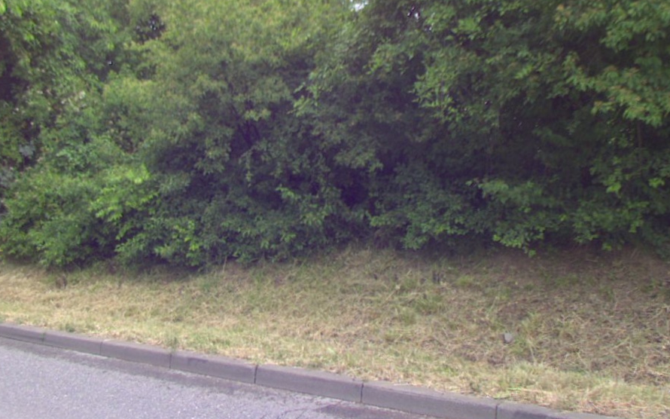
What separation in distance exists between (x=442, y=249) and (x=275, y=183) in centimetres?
234

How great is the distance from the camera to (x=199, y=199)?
10.3 metres

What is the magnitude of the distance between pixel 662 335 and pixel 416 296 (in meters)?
2.24

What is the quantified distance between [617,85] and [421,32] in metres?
1.98

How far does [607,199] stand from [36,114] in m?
9.01

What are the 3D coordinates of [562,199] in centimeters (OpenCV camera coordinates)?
(213, -10, 759)

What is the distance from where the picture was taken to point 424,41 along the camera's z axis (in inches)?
287

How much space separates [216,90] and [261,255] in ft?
6.89

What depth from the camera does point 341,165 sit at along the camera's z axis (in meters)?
9.06

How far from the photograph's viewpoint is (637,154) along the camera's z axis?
783 cm

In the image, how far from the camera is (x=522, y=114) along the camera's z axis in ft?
24.6

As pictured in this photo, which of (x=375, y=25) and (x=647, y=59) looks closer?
(x=647, y=59)

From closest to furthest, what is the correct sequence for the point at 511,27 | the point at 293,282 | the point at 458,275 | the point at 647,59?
1. the point at 647,59
2. the point at 511,27
3. the point at 458,275
4. the point at 293,282

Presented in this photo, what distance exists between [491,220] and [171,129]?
14.1 feet

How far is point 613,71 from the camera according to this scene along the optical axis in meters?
6.58

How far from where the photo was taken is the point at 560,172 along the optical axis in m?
7.98

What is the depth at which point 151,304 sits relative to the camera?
30.7ft

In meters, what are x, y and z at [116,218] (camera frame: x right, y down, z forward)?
(-3.13, 0.12, 10.42)

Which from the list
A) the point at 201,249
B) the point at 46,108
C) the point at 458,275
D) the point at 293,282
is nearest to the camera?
the point at 458,275

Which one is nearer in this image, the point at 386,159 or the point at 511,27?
the point at 511,27

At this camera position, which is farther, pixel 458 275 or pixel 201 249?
pixel 201 249

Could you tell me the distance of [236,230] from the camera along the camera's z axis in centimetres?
945

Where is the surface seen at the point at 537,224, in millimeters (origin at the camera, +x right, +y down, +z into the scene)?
(1874, 130, 7468)
